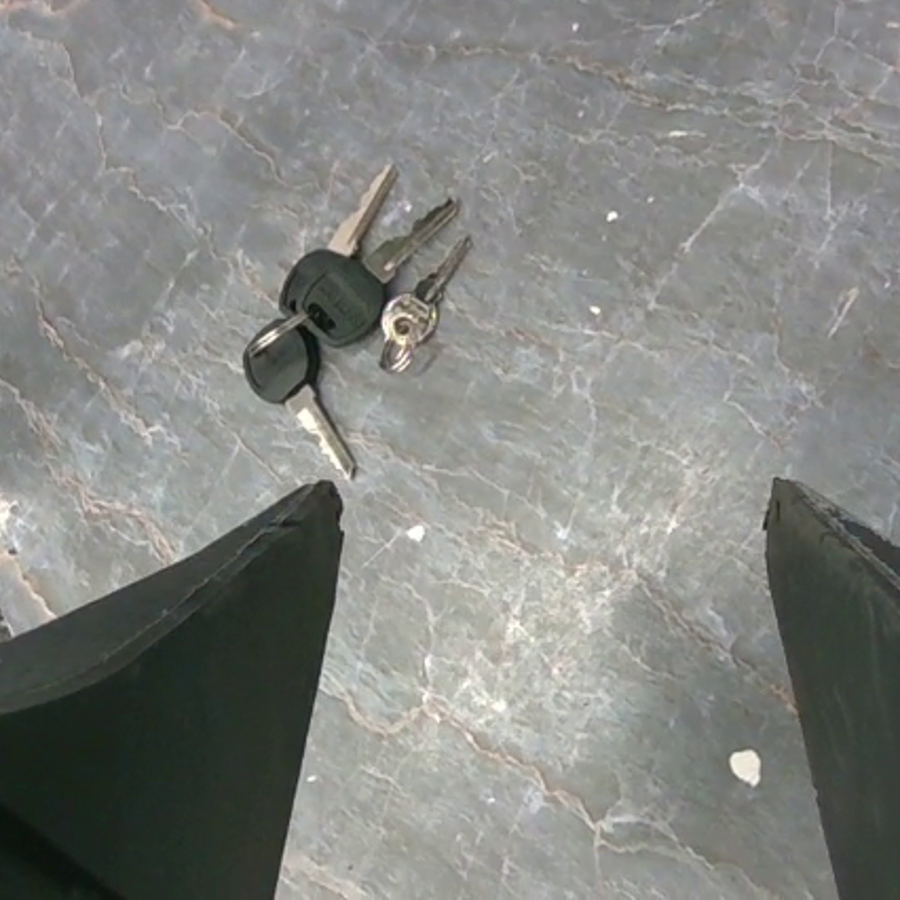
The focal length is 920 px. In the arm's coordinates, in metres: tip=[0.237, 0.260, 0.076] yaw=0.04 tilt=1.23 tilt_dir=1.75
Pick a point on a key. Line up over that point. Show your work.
Key: pixel (282, 366)
Spot straight below the gripper: (664, 558)
Offset right in the picture ≈ -0.108 m
Offset up in the picture ≈ 0.059 m
Picture right, in the arm's axes = (cos(yaw), sin(yaw)) = (cos(0.04), sin(0.04)) = (0.999, 0.040)
Picture up, in the arm's axes = (-sin(yaw), cos(yaw)) = (-0.040, 0.999)
Move = offset right * picture right + offset up * picture up = -0.108 * (0.999, 0.040) + 0.059 * (-0.040, 0.999) = (-0.110, 0.055) m
Goal = tip + move = (0.237, 0.260) + (-0.110, 0.055) = (0.127, 0.315) m
Length of the move = sqrt((-0.110)^2 + 0.055^2) = 0.123 m
Lined up already (within 0.02 m)? 0.123 >= 0.02, so no
